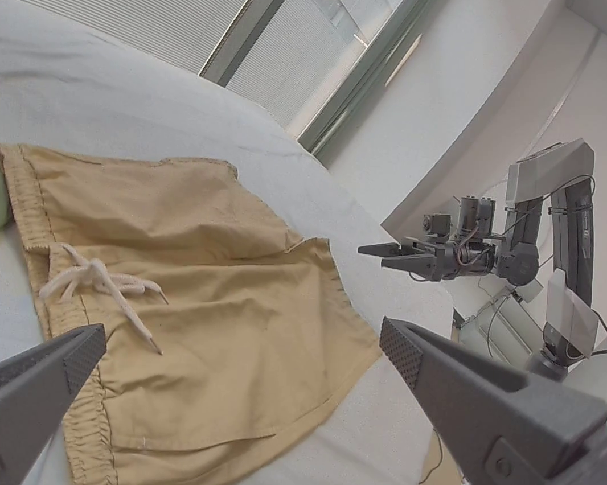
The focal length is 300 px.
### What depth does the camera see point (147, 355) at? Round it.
9 inches.

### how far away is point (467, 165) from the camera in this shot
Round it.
94 inches.

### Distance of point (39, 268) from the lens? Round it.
7 inches.

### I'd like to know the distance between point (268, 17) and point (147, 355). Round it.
61 inches.

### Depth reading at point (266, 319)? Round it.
15 inches.

